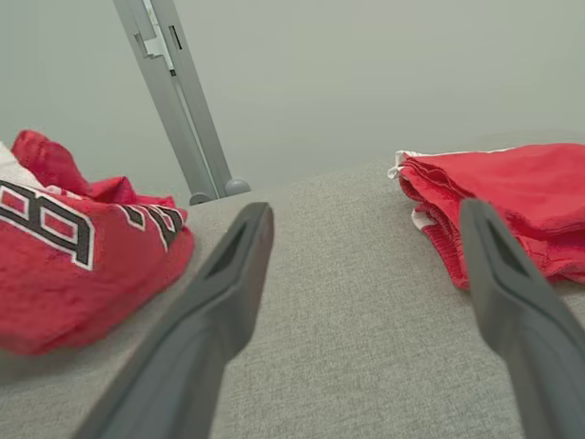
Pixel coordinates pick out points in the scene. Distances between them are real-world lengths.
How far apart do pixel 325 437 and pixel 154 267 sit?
0.17m

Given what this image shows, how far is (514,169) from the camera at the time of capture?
320 mm

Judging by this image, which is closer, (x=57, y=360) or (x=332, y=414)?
(x=332, y=414)

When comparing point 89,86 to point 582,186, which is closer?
point 582,186

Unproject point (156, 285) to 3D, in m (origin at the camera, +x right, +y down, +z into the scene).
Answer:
(-0.093, 0.045, 0.344)

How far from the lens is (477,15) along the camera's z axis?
0.60m

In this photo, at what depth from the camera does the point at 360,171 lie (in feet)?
1.47

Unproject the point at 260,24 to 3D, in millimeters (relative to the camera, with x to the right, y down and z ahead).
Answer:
(-43, -257, 608)

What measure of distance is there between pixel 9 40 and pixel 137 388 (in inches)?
26.70

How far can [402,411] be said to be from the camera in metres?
0.23

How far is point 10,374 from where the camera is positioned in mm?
321

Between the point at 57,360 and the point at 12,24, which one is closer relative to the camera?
the point at 57,360

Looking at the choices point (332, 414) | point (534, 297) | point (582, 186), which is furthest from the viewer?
point (582, 186)

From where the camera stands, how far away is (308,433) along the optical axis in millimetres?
231

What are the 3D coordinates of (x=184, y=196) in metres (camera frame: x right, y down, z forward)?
(-0.167, -0.036, 0.758)

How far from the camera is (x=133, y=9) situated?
594 millimetres

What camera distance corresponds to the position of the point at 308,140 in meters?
0.71

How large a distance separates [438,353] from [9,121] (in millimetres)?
655

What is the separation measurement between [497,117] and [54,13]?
63.2 cm

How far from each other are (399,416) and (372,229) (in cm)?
15.3

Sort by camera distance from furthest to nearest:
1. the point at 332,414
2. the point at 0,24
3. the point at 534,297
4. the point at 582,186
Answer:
1. the point at 0,24
2. the point at 582,186
3. the point at 332,414
4. the point at 534,297

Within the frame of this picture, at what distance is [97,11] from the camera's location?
1.957 feet

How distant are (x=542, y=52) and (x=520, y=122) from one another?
11.3 cm
